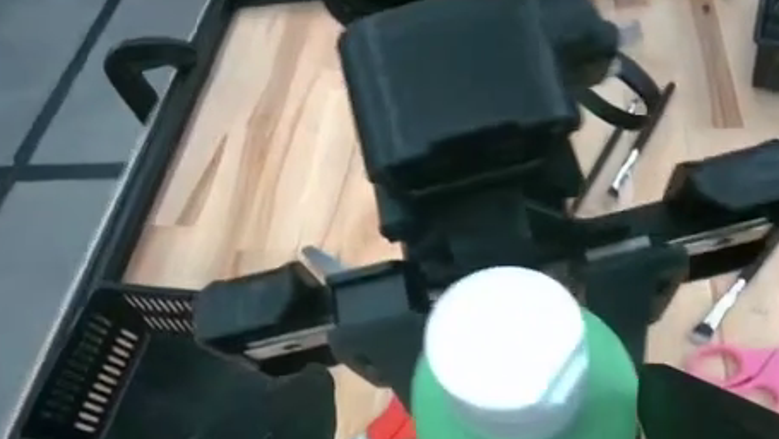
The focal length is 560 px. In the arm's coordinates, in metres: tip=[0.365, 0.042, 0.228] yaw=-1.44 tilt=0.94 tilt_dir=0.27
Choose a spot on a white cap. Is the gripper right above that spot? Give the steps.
White cap: pixel (505, 350)
Going straight down, the gripper lands at: (498, 388)
Gap right in the image ≈ 0.004 m
Gap up in the image ≈ -0.003 m
Image right, in the arm's axes = (cos(yaw), sin(yaw)) = (cos(-1.44), sin(-1.44)) = (0.130, -0.991)
Image up, in the arm's axes = (-sin(yaw), cos(yaw)) = (0.991, 0.130)
Move = gap right * image right + gap up * image up = 0.004 * (0.130, -0.991) + (-0.003) * (0.991, 0.130) = (-0.002, -0.004) m
New position = tip + move = (0.365, 0.042) + (-0.002, -0.004) = (0.363, 0.038) m
Distance to move = sqrt((-0.002)^2 + (-0.004)^2) = 0.004 m
Lined up (within 0.02 m)? 0.004 < 0.02, so yes
